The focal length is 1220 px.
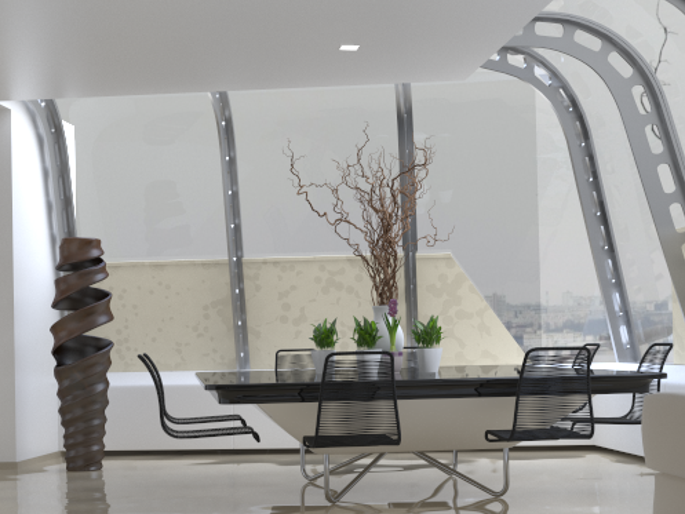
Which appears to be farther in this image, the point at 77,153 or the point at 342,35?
the point at 77,153

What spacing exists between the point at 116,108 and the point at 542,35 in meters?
3.72

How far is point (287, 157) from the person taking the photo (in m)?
10.7

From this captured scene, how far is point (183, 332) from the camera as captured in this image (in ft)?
36.3

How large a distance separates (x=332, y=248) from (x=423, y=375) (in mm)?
3927

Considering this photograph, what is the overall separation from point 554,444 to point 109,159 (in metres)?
4.60

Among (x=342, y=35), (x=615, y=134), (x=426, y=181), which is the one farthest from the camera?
(x=426, y=181)

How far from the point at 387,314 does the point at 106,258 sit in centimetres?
396

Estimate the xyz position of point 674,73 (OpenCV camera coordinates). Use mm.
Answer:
(2287, -1259, 8482)

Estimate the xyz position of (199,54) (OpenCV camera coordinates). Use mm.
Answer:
(-957, -1349, 8226)

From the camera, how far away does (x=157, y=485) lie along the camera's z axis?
8.35 m

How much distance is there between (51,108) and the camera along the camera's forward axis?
10624 mm

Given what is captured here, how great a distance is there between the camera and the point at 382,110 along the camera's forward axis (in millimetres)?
10460

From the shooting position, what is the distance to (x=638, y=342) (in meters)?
10.6

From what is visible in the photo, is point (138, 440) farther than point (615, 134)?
Yes

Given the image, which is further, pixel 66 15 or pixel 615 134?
pixel 615 134

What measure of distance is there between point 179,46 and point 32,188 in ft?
9.65

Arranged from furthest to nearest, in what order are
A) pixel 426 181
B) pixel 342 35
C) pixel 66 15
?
pixel 426 181
pixel 342 35
pixel 66 15

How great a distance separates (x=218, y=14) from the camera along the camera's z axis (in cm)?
725

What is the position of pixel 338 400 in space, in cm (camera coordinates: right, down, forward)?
(-2, 70, 597)

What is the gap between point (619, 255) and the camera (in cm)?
1046

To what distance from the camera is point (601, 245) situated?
34.7ft

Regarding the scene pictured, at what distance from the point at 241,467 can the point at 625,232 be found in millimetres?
3712
